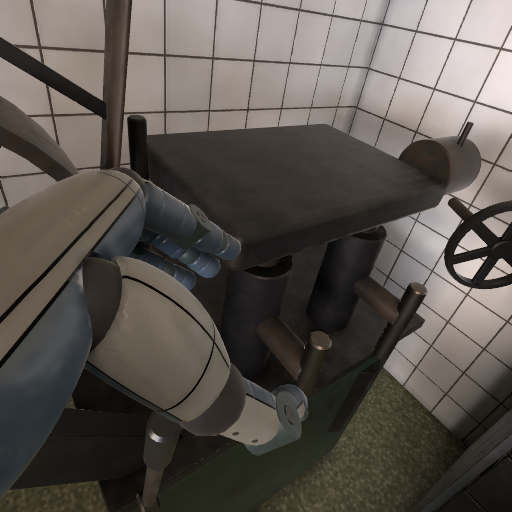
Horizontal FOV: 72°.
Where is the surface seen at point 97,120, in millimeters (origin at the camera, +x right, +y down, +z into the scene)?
(-430, -368, 953)

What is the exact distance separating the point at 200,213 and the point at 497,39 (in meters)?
1.313

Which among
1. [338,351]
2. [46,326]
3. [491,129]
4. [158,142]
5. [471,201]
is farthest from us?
[471,201]

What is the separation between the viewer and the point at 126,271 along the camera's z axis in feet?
0.267

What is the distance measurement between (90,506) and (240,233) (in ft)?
3.903

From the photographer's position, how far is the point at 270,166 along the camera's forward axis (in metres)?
0.604

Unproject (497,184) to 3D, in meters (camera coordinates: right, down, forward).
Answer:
(0.784, -0.232, 1.140)

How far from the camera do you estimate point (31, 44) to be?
78.6 centimetres

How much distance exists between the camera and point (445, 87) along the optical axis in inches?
47.00

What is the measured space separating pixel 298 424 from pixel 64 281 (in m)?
0.097

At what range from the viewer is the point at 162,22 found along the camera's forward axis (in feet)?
2.985

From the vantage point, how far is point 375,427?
147.8 cm

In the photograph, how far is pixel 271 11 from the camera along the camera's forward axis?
105.9cm

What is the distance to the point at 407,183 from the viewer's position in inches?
25.11

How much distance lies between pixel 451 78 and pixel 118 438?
1376mm

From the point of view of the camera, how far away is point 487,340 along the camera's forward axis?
1.290m

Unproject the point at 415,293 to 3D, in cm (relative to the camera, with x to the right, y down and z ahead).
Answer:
(29.6, 6.9, 65.0)

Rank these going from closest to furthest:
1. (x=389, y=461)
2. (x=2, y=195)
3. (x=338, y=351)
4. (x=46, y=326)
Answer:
(x=46, y=326)
(x=338, y=351)
(x=2, y=195)
(x=389, y=461)

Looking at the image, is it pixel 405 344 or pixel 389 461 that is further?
pixel 405 344

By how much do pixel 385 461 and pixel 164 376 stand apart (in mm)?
1593

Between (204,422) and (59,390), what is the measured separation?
4.5 cm

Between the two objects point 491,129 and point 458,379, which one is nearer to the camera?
point 491,129
